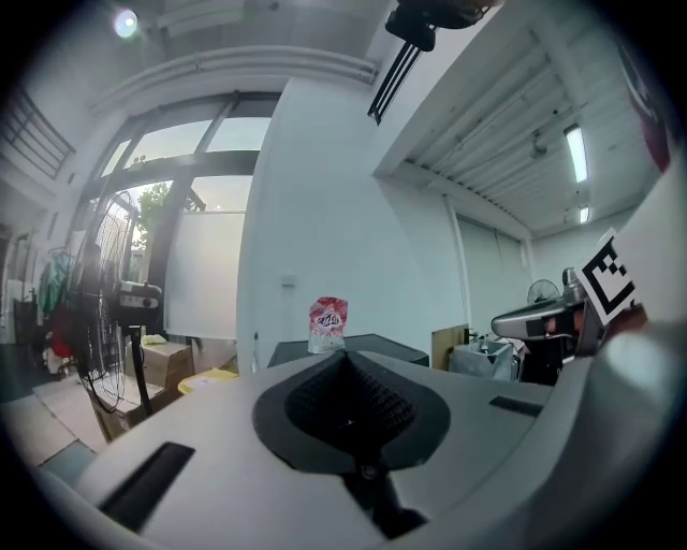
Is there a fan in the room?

Yes, a standing fan is on the left by the windows.

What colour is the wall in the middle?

The wall is white.

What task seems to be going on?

The gripper seems to be approaching a small printed bag on a table, perhaps to pick it up.

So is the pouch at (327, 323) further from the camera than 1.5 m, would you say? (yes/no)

No

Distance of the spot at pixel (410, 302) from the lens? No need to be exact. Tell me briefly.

Roughly 1.5 m.

